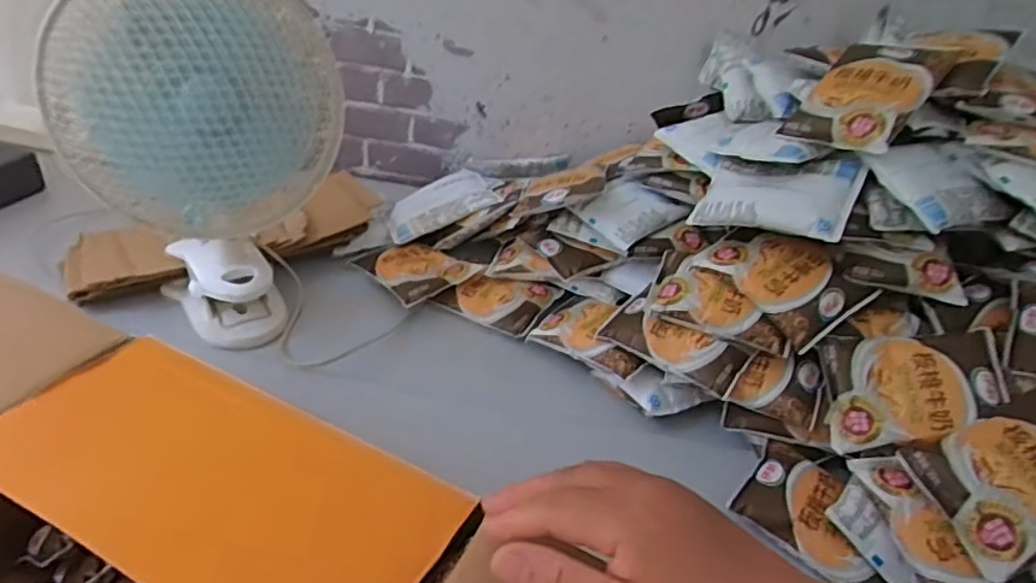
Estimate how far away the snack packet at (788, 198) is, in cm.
60.3
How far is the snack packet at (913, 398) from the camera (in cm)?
53.6
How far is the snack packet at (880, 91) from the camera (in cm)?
59.4
